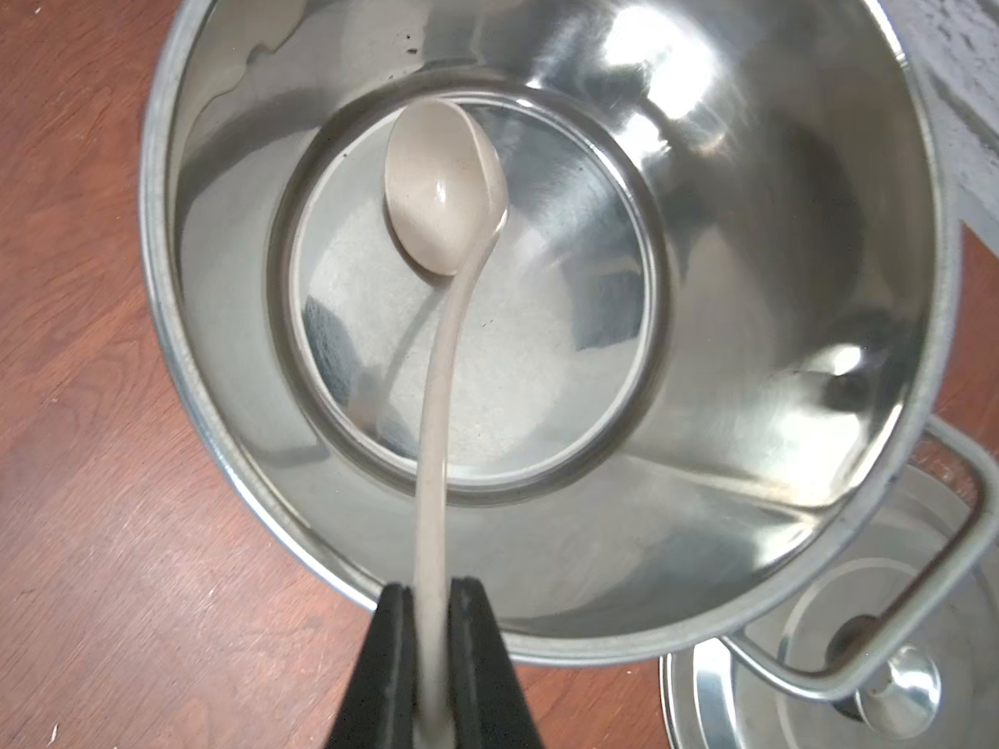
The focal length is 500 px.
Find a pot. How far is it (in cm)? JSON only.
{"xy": [710, 334], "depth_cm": 27.4}
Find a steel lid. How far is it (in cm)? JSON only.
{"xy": [936, 720], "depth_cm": 31.5}
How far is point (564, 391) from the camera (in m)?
0.312
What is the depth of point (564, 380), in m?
0.313
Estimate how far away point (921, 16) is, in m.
0.323
